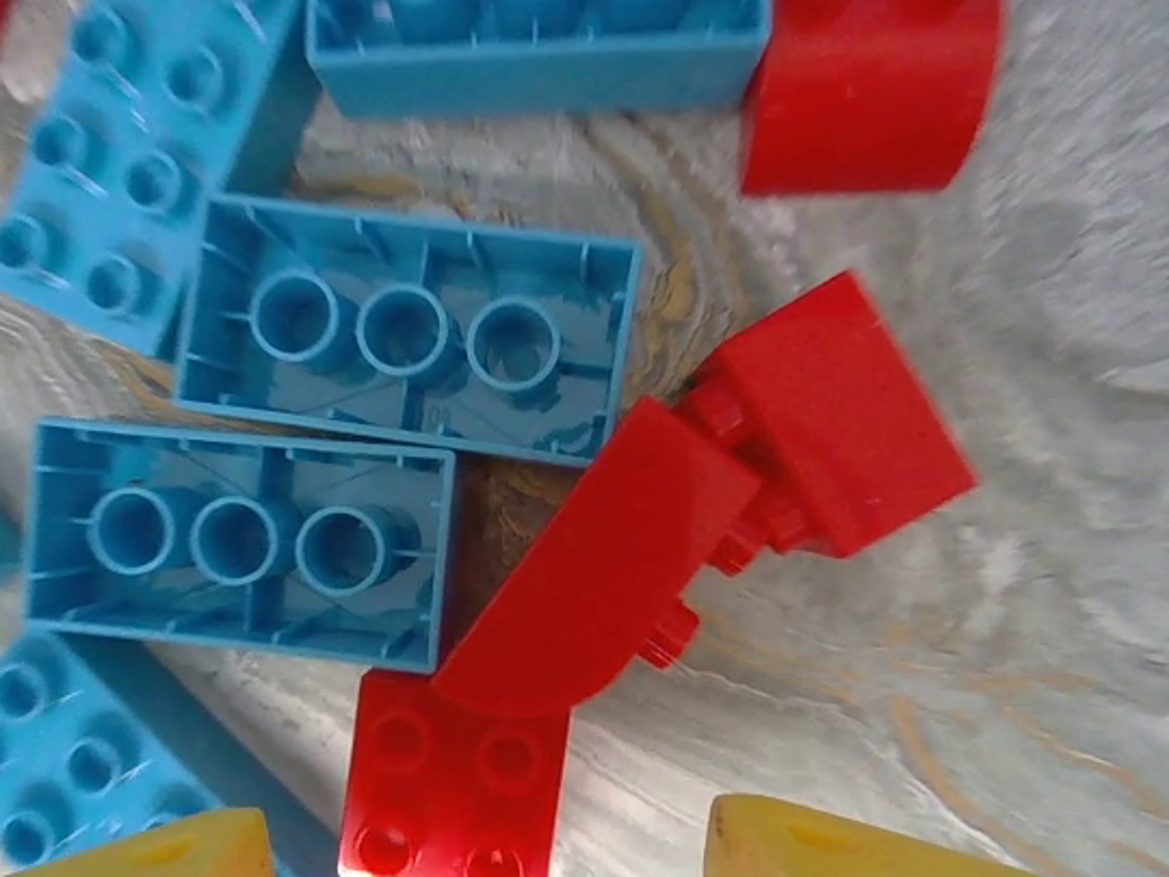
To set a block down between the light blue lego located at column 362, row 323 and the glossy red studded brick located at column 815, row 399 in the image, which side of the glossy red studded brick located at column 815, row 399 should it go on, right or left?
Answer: Left.
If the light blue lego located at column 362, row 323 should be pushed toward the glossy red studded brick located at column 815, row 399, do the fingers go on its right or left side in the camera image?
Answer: Left.
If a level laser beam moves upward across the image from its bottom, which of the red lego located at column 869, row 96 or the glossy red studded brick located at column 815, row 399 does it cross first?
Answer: The glossy red studded brick.
